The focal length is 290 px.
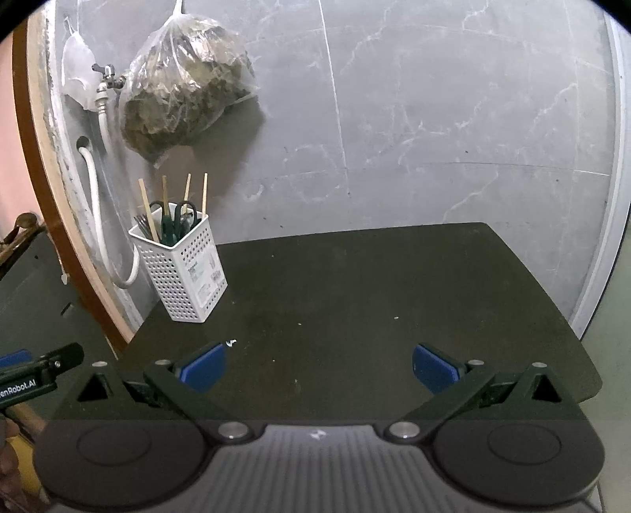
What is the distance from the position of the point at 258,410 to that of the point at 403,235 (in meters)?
0.447

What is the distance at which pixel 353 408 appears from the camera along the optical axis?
295 mm

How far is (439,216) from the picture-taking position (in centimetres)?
61.4

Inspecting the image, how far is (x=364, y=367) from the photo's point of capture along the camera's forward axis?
1.114 feet

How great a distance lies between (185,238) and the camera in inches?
15.37

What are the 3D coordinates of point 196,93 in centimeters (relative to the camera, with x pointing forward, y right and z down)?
(37.8, -20.2, -29.4)

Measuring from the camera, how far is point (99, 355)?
0.903m

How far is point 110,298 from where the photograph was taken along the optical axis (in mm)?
645

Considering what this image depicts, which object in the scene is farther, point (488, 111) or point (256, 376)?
point (488, 111)

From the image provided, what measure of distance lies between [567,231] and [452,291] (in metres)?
0.519

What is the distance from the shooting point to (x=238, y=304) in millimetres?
473

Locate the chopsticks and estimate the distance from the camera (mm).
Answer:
[148, 211], 357 mm

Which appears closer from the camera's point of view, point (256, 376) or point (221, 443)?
point (221, 443)

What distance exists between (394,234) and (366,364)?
336 mm

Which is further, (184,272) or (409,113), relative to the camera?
(409,113)

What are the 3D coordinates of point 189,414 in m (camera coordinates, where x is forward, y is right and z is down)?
(0.059, -0.031, 0.034)

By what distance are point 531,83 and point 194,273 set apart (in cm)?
76.6

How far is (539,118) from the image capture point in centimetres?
44.2
